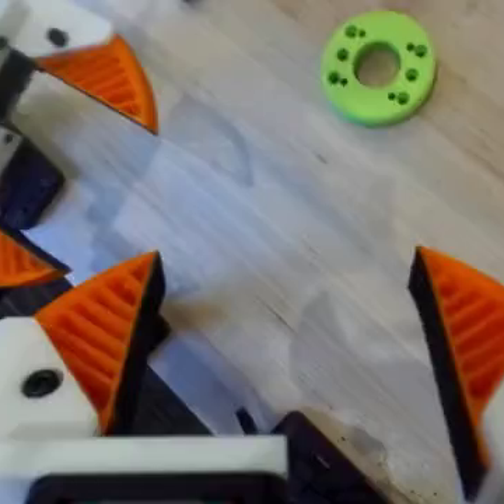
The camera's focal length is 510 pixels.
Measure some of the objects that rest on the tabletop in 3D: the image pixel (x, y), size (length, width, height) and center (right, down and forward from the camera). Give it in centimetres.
- green plastic ring: [395, 102]; [9.0, 8.6, 2.1]; [10.1, -14.5, 40.5] cm

